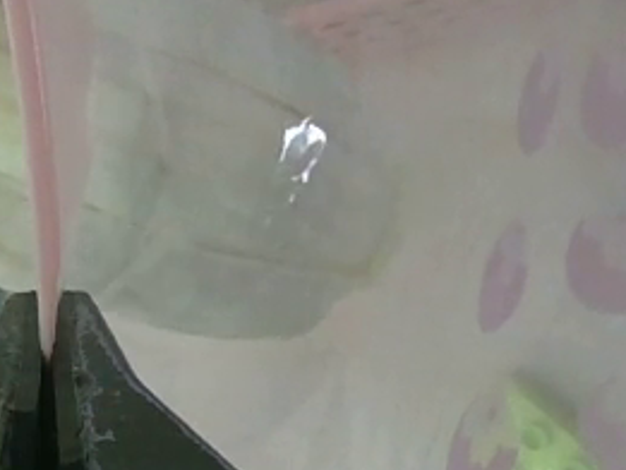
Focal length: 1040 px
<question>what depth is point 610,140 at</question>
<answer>~376 mm</answer>
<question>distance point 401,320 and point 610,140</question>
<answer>~97 mm</answer>
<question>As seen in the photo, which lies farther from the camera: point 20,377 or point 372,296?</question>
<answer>Point 372,296</answer>
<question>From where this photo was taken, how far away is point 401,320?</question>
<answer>~408 mm</answer>
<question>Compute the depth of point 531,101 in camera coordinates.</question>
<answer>~390 mm</answer>
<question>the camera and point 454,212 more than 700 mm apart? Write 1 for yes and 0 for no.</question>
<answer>0</answer>
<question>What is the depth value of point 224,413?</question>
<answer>~442 mm</answer>
